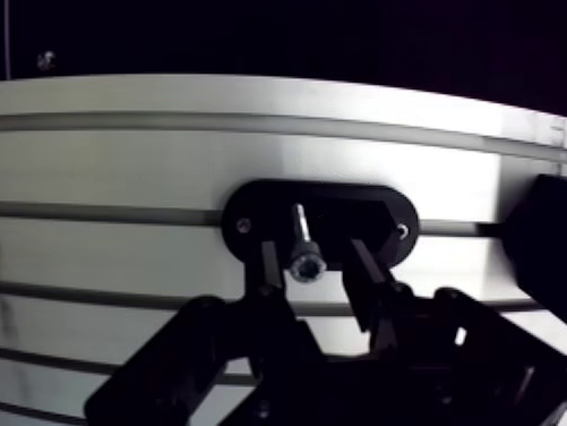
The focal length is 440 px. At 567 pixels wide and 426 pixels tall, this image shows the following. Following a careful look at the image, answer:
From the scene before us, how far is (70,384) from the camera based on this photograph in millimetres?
241

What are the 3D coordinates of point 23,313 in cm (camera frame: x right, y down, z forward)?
(-15.8, 6.2, 22.7)

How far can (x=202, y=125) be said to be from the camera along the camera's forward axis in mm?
217

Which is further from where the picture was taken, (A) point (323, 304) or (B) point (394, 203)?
(A) point (323, 304)

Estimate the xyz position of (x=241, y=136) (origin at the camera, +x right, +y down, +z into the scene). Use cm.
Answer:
(-2.1, -3.8, 21.5)

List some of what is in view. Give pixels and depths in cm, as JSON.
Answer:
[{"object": "black oval holder", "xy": [371, 210], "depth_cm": 21.9}, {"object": "worktop", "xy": [76, 159], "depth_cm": 20.9}]

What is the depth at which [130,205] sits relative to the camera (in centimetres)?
21.7

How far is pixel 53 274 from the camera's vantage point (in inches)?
8.77

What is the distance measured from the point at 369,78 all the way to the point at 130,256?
0.521 ft

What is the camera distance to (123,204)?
0.217m

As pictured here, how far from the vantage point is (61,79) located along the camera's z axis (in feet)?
0.651

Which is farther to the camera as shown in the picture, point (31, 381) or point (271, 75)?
point (31, 381)

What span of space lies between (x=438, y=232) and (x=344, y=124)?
84 mm

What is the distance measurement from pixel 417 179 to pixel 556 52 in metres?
0.131

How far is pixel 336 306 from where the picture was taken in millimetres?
246

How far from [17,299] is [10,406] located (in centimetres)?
9.9

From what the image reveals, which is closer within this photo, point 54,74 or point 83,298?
point 54,74

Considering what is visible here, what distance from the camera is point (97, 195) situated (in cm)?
21.5
